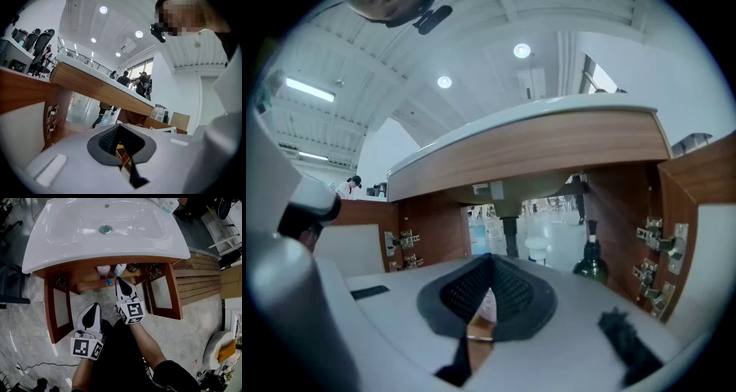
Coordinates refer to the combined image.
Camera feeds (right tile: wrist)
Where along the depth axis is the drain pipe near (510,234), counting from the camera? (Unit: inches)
Estimated at 11.6 inches.
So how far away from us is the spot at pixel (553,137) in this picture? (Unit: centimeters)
It's 11.2 centimeters away.
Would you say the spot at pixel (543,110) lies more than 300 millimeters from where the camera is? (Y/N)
N
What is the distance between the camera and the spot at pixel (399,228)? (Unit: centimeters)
It's about 25.8 centimeters away.
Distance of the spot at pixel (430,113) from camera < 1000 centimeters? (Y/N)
Y
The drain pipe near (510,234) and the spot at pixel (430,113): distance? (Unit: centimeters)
The distance is about 749.4 centimeters.
